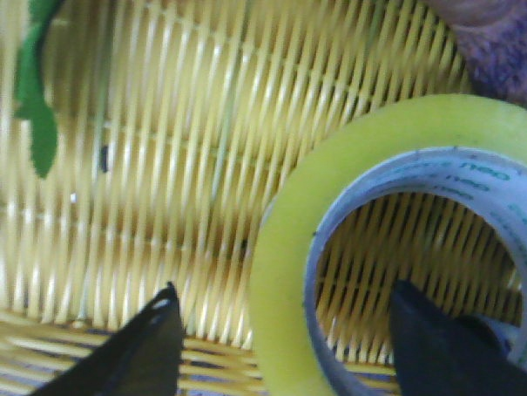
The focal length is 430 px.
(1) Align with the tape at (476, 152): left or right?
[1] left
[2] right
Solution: 2
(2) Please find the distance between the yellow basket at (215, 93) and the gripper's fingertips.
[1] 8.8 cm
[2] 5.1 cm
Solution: 1
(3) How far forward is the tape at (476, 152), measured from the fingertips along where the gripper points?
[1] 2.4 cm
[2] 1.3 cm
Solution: 1
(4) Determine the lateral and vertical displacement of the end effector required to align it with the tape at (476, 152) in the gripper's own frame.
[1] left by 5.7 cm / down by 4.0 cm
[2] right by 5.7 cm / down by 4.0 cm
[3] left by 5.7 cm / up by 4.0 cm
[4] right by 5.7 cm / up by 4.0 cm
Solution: 4
